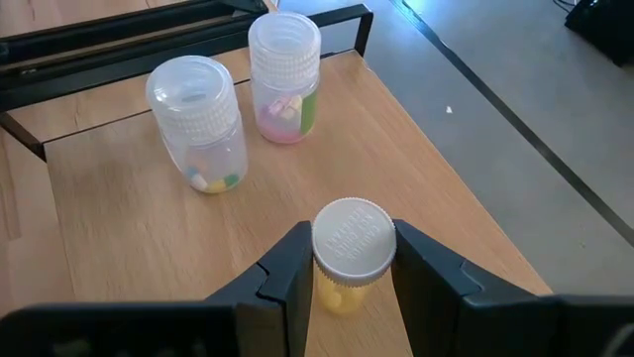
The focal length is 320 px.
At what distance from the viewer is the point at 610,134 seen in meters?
1.641

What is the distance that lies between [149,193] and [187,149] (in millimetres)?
43

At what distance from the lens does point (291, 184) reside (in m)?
0.171

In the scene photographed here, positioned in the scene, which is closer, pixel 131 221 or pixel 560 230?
pixel 131 221

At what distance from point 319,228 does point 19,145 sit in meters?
0.382

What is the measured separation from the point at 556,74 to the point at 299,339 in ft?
7.535

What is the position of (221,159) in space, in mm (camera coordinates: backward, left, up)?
(-146, 47, 9)

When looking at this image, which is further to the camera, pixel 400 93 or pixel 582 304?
pixel 400 93

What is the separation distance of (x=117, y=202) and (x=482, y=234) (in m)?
0.187

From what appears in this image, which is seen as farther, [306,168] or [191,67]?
[306,168]

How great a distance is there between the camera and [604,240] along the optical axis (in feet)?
4.374

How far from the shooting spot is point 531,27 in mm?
2027

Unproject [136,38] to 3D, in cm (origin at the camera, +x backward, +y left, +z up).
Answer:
(-40.8, 24.2, 18.0)

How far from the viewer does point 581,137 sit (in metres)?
1.612

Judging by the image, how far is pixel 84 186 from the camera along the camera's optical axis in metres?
0.158

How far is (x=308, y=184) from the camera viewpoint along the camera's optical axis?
172 mm

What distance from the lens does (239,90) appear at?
198 mm

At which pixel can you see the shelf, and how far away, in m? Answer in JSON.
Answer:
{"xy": [425, 168], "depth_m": 0.185}
